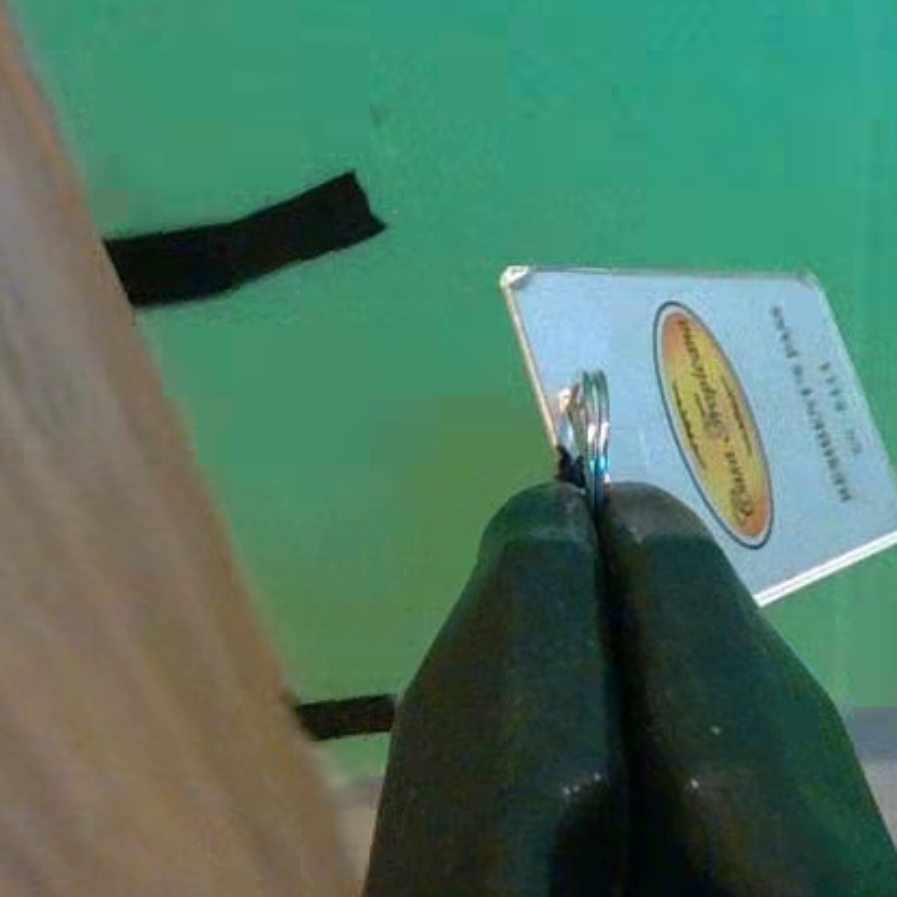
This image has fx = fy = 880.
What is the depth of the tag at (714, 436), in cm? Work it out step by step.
True size ≈ 5.5 cm
Edge pixels: (651, 272), (776, 597)
Size in the image = √((776 - 651)² + (597 - 272)²) = 348 px
Depth = focal length × true size / size in the image = 880 × 5.5 / 348 = 13.9 cm
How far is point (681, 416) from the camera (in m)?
0.14
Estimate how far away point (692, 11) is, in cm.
17.8
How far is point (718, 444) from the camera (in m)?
0.14
